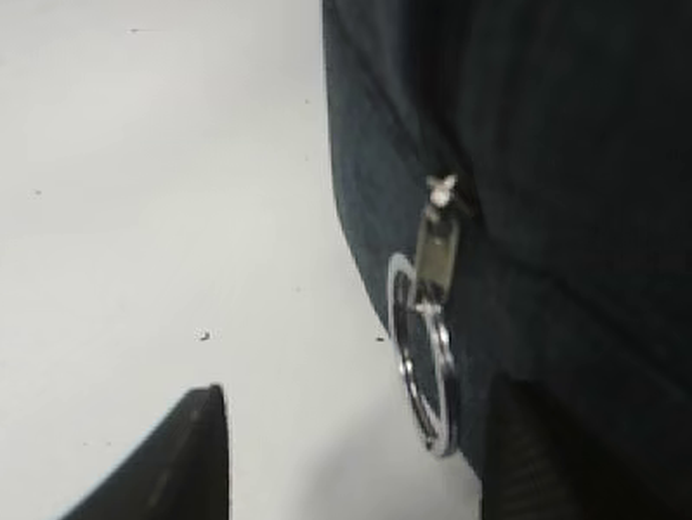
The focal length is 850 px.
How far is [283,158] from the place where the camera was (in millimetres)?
224

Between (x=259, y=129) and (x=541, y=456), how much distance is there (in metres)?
0.155

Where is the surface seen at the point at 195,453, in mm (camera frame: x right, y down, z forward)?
(-17, 22, 98)

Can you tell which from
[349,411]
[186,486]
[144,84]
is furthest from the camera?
[144,84]

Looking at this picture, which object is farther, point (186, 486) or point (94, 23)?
point (94, 23)

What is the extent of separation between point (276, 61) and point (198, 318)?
0.087 m

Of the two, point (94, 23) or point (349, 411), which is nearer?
point (349, 411)

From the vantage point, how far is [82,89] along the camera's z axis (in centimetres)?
24.4

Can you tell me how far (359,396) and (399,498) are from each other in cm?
2.4

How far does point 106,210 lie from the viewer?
218mm

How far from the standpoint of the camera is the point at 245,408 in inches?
7.25

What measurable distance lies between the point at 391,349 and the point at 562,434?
9.0cm

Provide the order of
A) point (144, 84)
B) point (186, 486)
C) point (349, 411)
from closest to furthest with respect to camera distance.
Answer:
point (186, 486) < point (349, 411) < point (144, 84)

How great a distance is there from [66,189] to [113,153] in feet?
0.052

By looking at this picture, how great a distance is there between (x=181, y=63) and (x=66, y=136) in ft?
0.128

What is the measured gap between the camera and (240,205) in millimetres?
216

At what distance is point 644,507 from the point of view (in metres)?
0.085

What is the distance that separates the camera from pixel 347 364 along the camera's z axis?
18.8 centimetres

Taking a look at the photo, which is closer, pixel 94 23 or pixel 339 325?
pixel 339 325

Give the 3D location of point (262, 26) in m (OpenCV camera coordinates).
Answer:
(-0.025, -0.070, 0.256)

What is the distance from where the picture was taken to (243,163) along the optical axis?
22.4 centimetres

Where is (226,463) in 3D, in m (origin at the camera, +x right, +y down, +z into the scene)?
(-0.016, 0.028, 0.116)

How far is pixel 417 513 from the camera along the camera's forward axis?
0.168m
